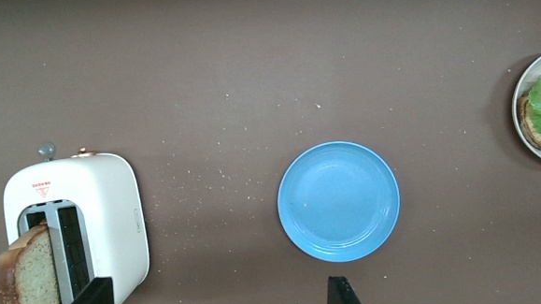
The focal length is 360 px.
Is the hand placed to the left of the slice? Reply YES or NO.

NO

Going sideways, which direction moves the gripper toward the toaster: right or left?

Left

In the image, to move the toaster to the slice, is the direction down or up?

Down

